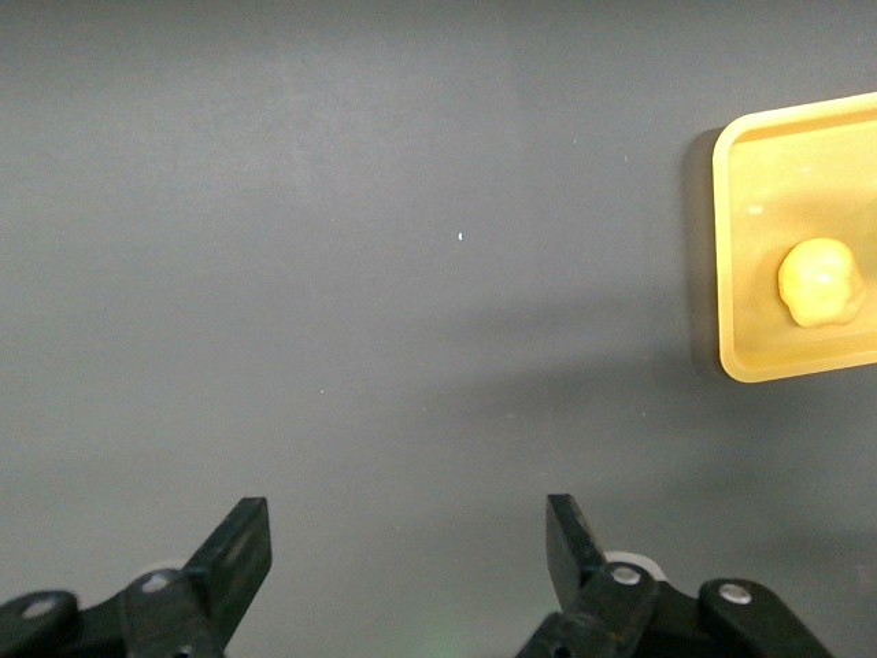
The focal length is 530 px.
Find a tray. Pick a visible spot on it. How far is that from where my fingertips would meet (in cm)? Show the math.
Where the fingertips would meet: at (409, 535), depth ≈ 16.4 cm
Tray: at (747, 178), depth ≈ 52.1 cm
Forward = object depth - fingertip depth = 52.1 - 16.4 = 35.7 cm
Right of the fingertips ≈ 31.1 cm
Down from the fingertips ≈ -21.6 cm
Straight-line distance = √(forward² + right² + down²) = √(35.7² + 31.1² + (-21.6)²) = 52.0 cm
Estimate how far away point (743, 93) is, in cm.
50.2
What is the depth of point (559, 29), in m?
0.484
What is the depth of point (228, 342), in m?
0.555
